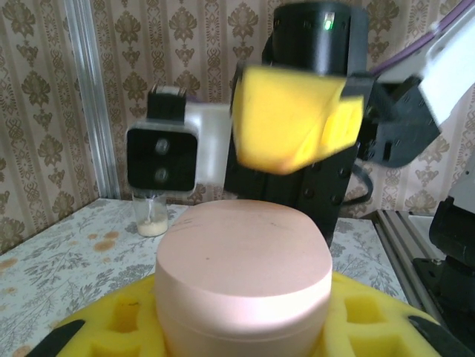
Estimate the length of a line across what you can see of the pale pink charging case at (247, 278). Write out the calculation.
True size ≈ 3.4 cm
Opposite edges: (155, 278), (330, 278)
Size in the image = 330 - 155 = 175 px
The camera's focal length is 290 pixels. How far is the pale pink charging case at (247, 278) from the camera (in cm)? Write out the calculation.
Distance from the camera = focal length * true size / size in the image = 290 * 3.4 / 175 = 5.6 cm
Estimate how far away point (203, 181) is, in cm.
18.0
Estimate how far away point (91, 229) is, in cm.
63.1
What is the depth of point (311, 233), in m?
0.070
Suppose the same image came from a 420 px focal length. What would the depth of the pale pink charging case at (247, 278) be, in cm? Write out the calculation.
Distance from the camera = focal length * true size / size in the image = 420 * 3.4 / 175 = 8.2 cm
